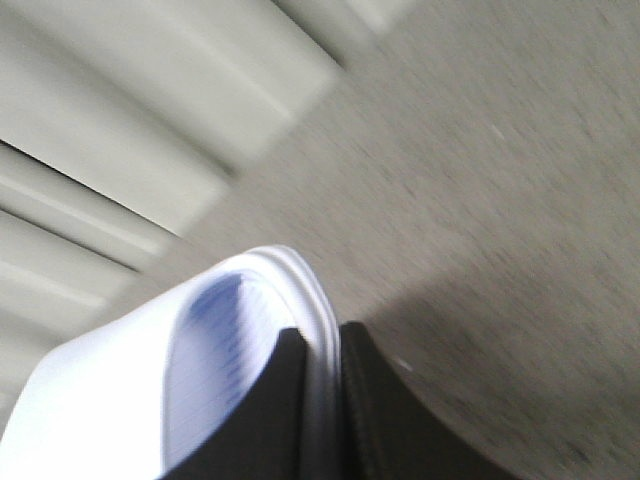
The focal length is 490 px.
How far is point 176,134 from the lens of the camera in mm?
509

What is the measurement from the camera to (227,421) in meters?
0.077

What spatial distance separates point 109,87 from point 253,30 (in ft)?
0.495

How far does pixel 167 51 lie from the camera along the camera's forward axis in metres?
0.457

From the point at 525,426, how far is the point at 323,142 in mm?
298

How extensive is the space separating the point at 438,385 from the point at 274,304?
0.453ft

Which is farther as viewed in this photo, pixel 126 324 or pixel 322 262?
pixel 322 262

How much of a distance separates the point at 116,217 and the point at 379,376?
508mm

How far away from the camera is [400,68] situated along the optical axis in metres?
0.419

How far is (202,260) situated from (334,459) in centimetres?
42.7

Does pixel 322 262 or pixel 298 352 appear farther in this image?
pixel 322 262

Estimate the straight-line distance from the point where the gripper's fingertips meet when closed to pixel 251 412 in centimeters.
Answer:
4.0

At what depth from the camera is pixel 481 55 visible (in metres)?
0.356

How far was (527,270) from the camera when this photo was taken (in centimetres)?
25.0

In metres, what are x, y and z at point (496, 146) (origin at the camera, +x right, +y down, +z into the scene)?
(0.107, -0.052, 0.305)

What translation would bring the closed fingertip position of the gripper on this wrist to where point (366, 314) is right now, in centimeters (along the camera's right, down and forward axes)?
(2.7, 2.2, 19.4)

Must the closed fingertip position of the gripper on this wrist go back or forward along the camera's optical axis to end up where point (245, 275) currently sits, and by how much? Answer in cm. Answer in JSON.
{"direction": "forward", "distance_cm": 4.3}

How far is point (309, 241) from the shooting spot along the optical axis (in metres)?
0.391

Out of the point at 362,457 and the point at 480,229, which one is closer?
the point at 362,457

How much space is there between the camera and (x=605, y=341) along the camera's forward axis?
210 millimetres

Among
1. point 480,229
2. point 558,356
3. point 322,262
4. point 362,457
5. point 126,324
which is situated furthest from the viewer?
point 322,262

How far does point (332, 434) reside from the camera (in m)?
0.090

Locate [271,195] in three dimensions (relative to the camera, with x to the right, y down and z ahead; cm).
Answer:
(-5.0, -3.3, 46.6)

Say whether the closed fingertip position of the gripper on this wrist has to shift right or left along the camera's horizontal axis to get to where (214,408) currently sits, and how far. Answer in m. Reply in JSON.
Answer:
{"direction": "left", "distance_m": 0.036}

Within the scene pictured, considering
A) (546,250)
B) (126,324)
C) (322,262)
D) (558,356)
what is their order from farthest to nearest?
1. (322,262)
2. (546,250)
3. (558,356)
4. (126,324)

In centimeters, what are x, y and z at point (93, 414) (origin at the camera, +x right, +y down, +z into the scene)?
(-8.3, 6.6, 17.7)

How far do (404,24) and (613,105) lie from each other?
9.16 inches
